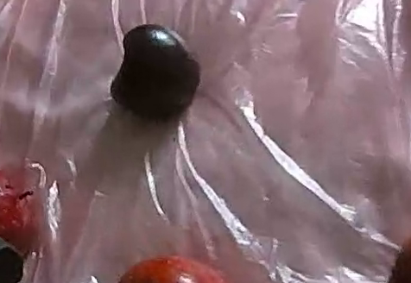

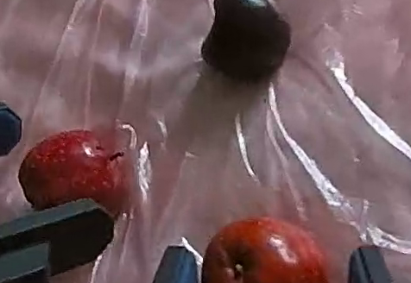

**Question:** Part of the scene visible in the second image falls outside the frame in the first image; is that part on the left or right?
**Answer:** Left

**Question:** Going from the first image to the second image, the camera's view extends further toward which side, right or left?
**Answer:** Left

